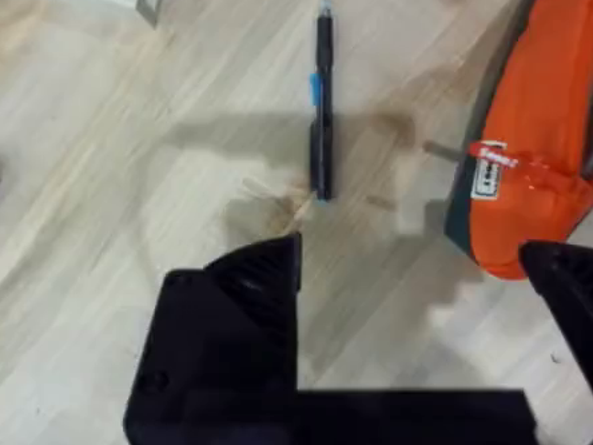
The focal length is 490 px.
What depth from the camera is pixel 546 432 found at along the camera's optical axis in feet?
1.21

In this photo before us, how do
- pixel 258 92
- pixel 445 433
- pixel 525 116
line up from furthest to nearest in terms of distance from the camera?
pixel 258 92, pixel 525 116, pixel 445 433

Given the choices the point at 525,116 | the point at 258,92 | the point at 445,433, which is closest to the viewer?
the point at 445,433

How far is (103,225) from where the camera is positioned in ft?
1.17

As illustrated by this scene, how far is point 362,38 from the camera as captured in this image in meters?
0.35

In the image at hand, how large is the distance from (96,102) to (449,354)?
31.9cm

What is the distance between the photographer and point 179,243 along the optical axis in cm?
35.7

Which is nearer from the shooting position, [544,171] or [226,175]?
[544,171]

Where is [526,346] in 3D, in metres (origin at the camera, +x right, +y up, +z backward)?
(0.173, -0.093, -0.363)

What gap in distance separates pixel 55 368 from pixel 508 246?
32.9cm

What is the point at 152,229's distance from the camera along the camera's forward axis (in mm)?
357

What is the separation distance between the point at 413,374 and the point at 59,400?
0.27 metres

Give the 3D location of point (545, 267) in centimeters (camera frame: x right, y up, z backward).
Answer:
(9.5, -1.7, -18.5)

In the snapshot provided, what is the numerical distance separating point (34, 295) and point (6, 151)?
0.11m

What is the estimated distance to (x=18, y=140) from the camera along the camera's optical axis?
35.4 centimetres

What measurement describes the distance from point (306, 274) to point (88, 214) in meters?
0.17

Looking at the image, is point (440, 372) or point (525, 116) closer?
point (525, 116)

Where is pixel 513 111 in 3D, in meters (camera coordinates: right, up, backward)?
(0.132, 0.067, -0.294)

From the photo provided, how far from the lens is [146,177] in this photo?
13.97 inches

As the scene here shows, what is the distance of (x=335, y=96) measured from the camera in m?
0.35

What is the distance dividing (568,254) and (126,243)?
287 mm

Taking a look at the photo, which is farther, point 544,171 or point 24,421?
point 24,421

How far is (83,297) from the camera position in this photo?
36.0 centimetres
